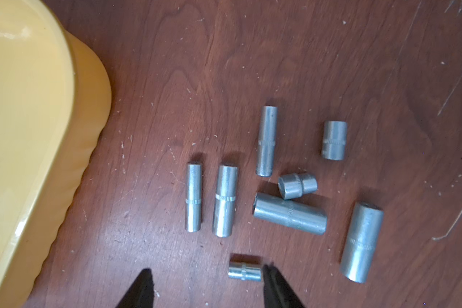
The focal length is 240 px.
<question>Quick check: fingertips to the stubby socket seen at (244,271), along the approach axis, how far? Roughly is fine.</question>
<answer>5 centimeters</answer>
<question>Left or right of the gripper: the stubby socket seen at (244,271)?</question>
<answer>Right</answer>
